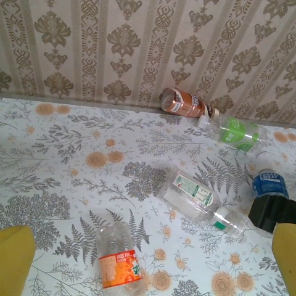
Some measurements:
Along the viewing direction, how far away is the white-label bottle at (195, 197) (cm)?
About 42.1 cm from the camera.

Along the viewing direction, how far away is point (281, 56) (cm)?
About 54.5 cm from the camera.

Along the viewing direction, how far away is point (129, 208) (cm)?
About 44.9 cm from the camera.

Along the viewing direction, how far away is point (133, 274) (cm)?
About 33.7 cm from the camera.

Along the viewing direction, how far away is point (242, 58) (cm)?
About 54.3 cm from the camera.

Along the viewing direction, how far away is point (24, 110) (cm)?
About 53.9 cm from the camera.

